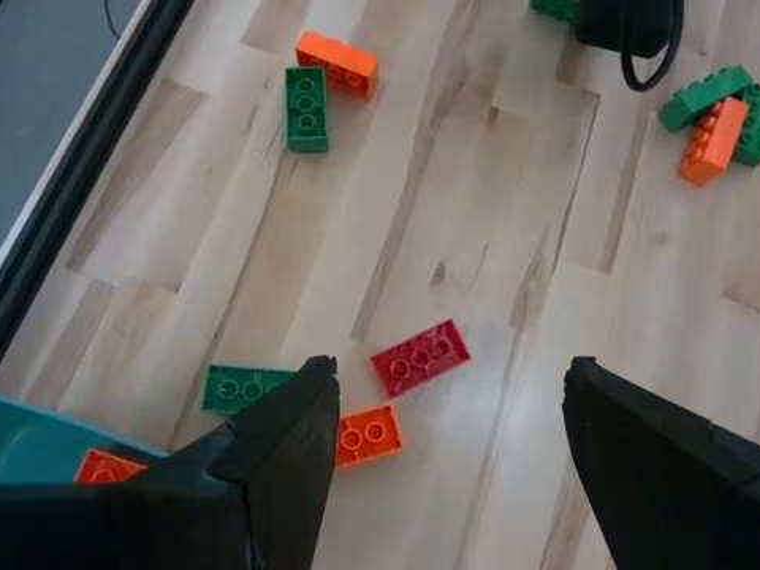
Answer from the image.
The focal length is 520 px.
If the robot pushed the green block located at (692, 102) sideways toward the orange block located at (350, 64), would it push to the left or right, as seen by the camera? left
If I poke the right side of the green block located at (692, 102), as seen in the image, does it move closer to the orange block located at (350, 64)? yes
